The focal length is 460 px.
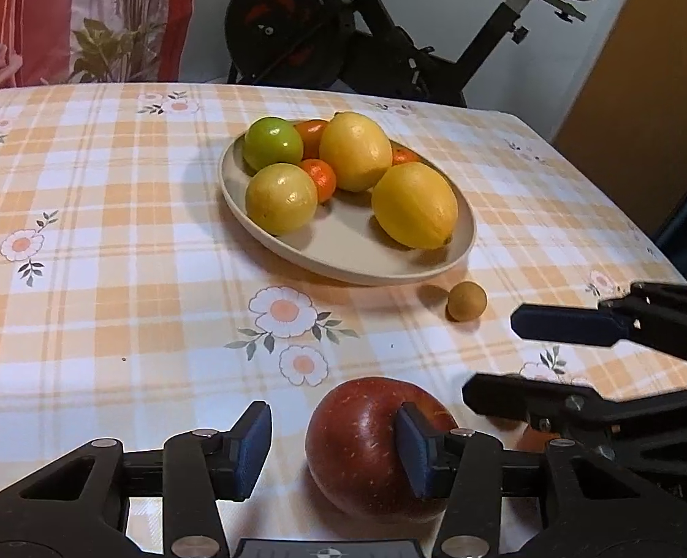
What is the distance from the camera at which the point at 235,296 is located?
0.854 ft

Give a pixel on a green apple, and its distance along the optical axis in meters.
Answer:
(272, 142), 0.319 meters

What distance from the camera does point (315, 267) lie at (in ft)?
0.874

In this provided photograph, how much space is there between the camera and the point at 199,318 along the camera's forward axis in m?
0.241

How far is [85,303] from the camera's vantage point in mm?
225

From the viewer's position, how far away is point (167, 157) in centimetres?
34.0

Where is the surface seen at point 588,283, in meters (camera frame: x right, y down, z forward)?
(0.225, 0.001, 0.380)

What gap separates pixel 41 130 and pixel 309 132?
0.792ft

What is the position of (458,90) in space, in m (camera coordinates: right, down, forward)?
(0.327, -0.535, 1.197)

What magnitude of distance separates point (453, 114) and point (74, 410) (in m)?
0.568

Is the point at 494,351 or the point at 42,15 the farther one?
the point at 42,15

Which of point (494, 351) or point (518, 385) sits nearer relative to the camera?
point (518, 385)

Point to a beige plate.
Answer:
(339,263)

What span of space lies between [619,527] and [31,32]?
0.822 metres

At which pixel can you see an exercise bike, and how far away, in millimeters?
(339, 12), 1164 millimeters

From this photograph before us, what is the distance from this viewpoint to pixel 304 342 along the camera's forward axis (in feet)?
0.823

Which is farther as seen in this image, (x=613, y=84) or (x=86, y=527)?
(x=613, y=84)

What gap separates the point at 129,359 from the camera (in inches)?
8.32

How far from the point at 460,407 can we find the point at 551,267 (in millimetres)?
194

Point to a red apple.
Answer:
(364, 465)

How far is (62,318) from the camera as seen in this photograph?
0.703 ft
